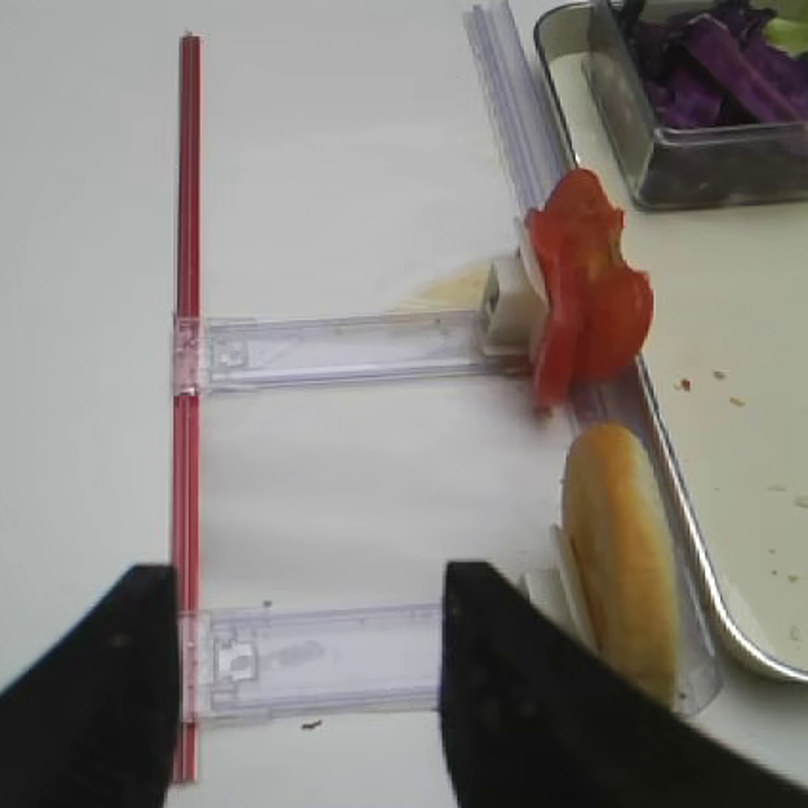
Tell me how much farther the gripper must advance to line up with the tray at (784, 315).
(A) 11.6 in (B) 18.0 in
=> (A)
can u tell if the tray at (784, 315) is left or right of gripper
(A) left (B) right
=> (B)
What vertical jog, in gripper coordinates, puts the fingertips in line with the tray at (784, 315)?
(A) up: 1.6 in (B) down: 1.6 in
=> (B)
